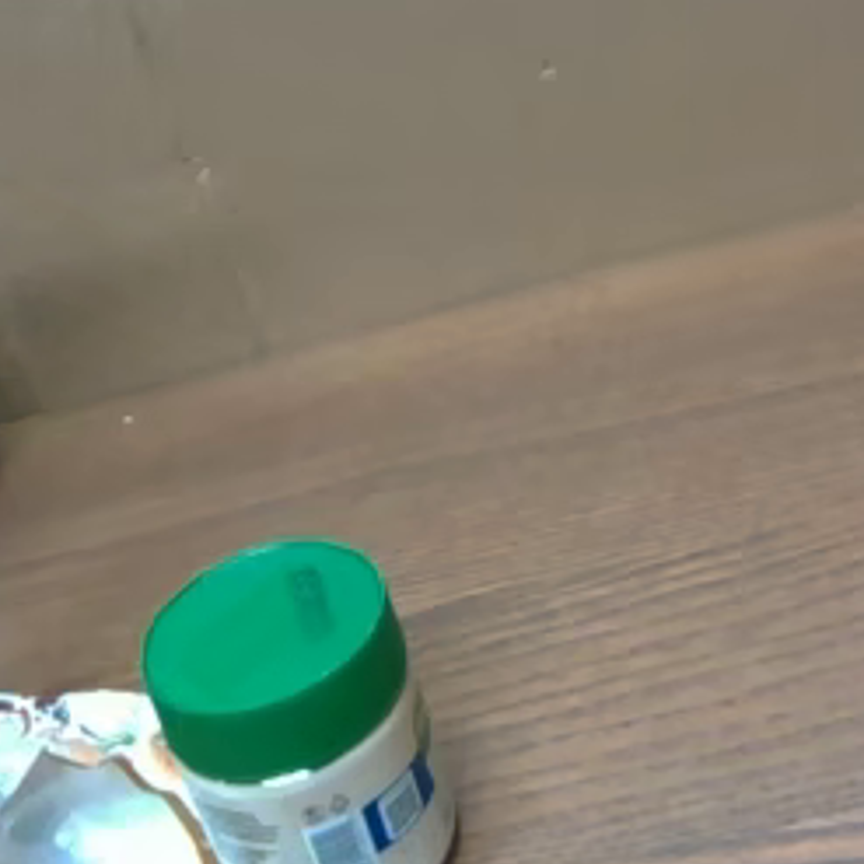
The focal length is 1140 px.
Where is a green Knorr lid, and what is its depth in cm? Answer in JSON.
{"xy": [278, 641], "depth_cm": 28.3}
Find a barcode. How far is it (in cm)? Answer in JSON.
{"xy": [341, 848], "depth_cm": 28.0}
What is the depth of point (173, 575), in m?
0.486
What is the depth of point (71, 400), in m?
0.691
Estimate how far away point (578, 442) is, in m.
0.482
